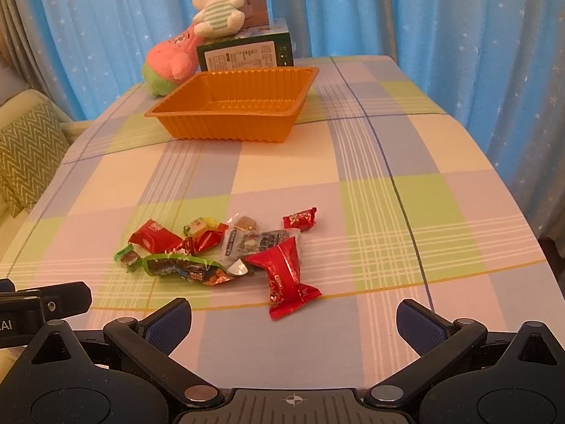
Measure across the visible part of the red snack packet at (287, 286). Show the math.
True span ≈ 6.2 cm
Edge pixels: (270, 248), (297, 308)
Span in pixels = √((297 − 270)² + (308 − 248)²) = 66 px
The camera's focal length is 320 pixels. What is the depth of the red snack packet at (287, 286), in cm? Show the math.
Depth = focal length × true span ÷ span in pixels = 320 × 6.2 ÷ 66 = 30.1 cm
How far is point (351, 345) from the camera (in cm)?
26.4
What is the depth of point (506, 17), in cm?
62.4
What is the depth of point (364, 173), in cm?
42.8
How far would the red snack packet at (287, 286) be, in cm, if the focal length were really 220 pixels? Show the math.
Depth = focal length × true span ÷ span in pixels = 220 × 6.2 ÷ 66 = 20.7 cm
